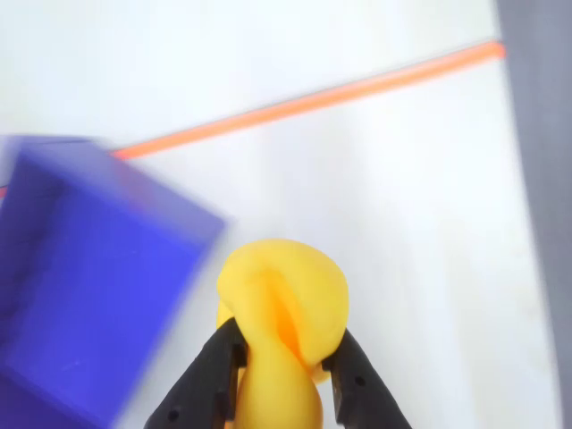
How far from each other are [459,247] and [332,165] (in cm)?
9.8

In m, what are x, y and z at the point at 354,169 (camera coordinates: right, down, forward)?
(0.064, -0.045, 0.213)

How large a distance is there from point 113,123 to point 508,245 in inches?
11.23

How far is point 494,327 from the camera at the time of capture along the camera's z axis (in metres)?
0.198

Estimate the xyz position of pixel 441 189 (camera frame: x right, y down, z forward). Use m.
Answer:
(0.118, -0.029, 0.204)

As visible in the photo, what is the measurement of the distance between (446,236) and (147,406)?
0.811 ft

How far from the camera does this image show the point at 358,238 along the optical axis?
0.698ft

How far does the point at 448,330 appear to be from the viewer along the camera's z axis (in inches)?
7.98

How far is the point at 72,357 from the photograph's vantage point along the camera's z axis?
0.248 meters

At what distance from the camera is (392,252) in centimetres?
20.9

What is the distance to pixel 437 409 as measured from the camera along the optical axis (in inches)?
8.05

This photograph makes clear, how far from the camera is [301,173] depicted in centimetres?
21.9

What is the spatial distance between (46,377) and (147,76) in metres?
0.251

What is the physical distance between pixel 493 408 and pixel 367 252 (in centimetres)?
12.7

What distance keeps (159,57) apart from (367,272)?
0.213m

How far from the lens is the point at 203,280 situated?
0.757ft

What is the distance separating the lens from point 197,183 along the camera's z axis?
228 millimetres

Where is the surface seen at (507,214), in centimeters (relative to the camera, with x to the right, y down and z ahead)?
(15.6, -1.3, 19.7)
